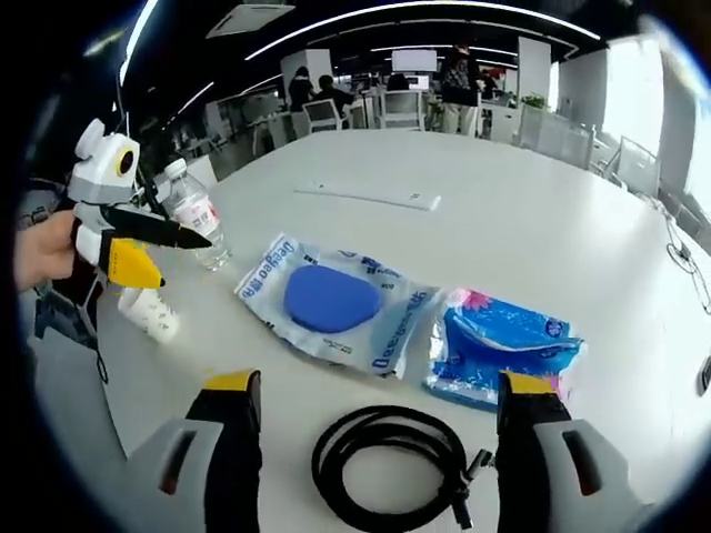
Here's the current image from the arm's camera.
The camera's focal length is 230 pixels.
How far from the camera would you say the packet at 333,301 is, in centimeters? approximately 22.6 cm
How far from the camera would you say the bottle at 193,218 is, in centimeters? approximately 23.4 cm
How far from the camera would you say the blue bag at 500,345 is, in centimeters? approximately 15.2 cm
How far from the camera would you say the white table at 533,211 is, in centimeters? approximately 33.4 cm
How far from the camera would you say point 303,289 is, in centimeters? approximately 24.1 cm
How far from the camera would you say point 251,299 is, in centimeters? approximately 24.2 cm
